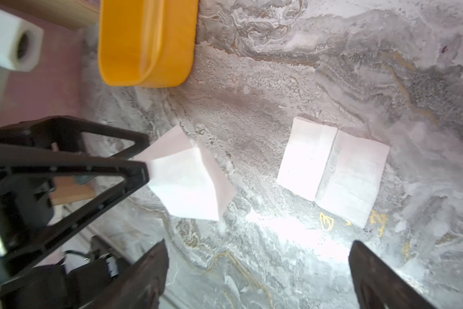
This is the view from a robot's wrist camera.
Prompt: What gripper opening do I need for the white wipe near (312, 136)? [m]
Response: 0.045 m.

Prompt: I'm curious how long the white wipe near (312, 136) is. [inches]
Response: 2.9 in.

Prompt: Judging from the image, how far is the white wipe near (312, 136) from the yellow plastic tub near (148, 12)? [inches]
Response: 14.3 in.

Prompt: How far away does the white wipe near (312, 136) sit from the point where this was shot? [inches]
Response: 8.1 in.

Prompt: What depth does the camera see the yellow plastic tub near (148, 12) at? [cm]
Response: 35.2 cm.

